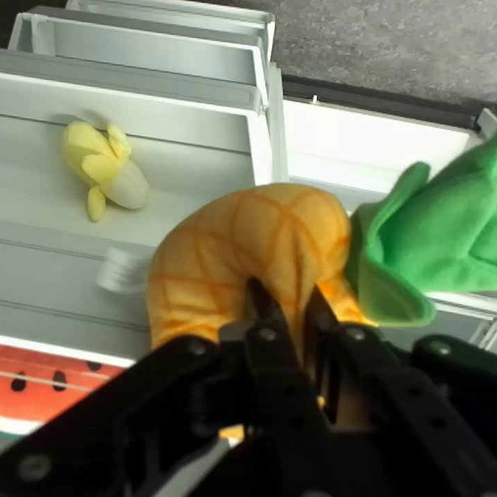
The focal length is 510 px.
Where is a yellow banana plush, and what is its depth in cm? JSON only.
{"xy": [96, 152], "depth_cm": 59.2}
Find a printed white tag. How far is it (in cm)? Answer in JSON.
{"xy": [126, 266], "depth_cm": 27.9}
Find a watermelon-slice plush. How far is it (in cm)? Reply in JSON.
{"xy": [10, 385], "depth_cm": 29.1}
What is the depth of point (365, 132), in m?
1.333
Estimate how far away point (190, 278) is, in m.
0.173
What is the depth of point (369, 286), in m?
0.160
